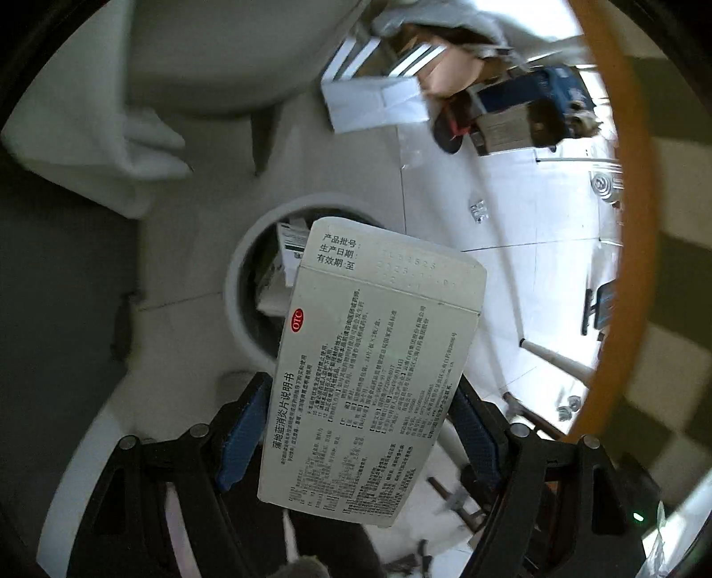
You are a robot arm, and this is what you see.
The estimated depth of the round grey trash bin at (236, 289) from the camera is 11.7 in.
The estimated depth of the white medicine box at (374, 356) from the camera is 3.7 in.
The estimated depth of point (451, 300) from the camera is 3.7 in.
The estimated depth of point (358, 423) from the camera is 3.9 in.
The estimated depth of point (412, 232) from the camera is 25.4 in.
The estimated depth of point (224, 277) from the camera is 20.4 in.
